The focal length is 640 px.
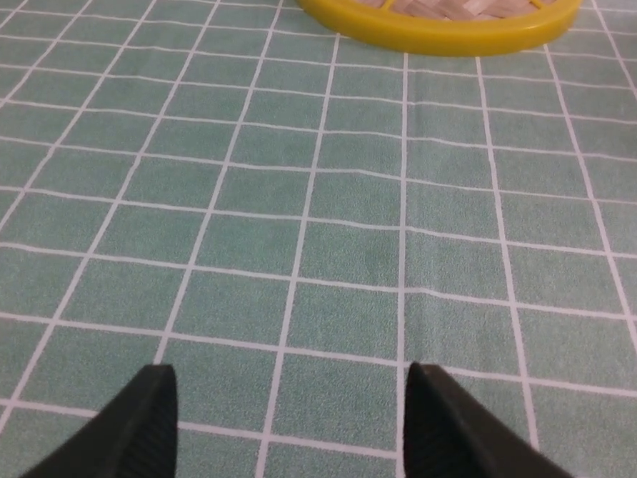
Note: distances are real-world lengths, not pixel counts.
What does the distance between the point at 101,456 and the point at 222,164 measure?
0.28m

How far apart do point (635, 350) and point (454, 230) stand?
92 millimetres

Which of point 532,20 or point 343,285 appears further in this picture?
point 532,20

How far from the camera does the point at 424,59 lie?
448 mm

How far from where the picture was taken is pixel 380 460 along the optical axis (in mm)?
229

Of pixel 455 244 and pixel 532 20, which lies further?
pixel 532 20

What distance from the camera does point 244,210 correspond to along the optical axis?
12.61 inches

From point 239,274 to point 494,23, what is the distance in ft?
0.89

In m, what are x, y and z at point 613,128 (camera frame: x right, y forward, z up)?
(0.174, 0.398, 0.065)

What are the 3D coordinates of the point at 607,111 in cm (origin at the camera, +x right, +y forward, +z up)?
(17.6, 41.2, 7.8)

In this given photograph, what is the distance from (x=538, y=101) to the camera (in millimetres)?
416

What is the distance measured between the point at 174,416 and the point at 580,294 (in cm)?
23.1

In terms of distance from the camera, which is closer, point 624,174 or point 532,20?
point 624,174

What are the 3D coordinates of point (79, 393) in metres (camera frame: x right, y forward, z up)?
(-0.090, 0.238, -0.058)

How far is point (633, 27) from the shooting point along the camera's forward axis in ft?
1.65

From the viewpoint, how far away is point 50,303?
267 mm

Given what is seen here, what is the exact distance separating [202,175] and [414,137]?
0.13 meters

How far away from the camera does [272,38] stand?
18.06 inches

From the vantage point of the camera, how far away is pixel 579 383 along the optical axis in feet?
0.85

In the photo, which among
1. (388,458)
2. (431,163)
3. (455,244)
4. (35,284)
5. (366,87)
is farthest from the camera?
(366,87)

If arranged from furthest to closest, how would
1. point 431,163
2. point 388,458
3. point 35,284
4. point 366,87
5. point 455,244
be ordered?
point 366,87, point 431,163, point 455,244, point 35,284, point 388,458

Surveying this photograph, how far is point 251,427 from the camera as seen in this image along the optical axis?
0.23 metres

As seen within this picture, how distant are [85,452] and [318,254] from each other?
0.727 feet
